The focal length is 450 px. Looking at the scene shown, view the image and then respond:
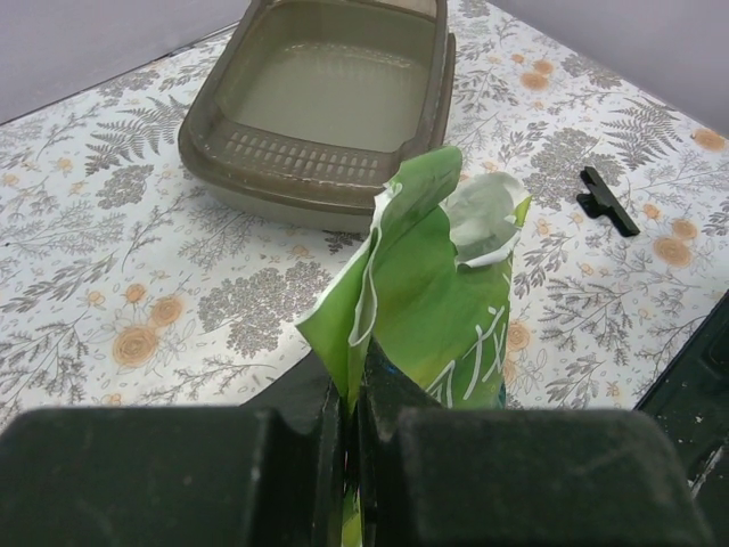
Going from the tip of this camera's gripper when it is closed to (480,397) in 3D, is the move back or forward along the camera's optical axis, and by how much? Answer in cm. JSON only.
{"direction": "forward", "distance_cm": 6.3}

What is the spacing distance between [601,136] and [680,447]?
0.387 metres

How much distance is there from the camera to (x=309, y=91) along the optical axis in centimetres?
58.9

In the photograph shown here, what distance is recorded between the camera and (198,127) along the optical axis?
1.384ft

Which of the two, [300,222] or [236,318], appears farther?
[300,222]

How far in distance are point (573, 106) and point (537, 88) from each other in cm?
5.6

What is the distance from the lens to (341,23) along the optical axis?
0.619 m

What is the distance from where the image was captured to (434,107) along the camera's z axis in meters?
0.456

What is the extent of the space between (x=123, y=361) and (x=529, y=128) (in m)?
0.542

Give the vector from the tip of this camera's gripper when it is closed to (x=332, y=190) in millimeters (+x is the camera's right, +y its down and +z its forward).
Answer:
(-20, -97, 259)

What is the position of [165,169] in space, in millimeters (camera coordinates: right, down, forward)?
(-220, -126, 515)

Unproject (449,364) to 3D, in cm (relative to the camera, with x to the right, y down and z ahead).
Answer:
(4.2, 3.8, 19.9)

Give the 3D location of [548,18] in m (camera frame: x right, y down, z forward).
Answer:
(0.313, -0.420, 0.716)

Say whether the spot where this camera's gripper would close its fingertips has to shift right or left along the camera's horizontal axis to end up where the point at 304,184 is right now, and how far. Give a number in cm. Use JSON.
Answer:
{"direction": "left", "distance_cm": 4.5}

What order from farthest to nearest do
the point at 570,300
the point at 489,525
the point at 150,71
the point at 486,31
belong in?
1. the point at 486,31
2. the point at 150,71
3. the point at 570,300
4. the point at 489,525

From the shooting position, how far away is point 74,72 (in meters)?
0.588

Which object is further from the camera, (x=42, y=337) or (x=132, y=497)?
(x=42, y=337)

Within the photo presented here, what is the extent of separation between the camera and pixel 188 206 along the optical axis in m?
0.488

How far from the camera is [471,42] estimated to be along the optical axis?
67.3cm

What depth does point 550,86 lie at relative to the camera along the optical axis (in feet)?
2.058

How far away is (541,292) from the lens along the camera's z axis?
452 millimetres

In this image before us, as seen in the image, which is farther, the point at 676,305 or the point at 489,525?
the point at 676,305

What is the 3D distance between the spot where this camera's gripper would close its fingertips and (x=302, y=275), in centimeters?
30.5

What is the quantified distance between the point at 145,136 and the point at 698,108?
2.484 ft

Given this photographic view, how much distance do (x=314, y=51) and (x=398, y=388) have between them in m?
0.644

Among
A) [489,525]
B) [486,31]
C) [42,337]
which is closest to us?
[489,525]

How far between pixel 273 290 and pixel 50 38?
441 mm
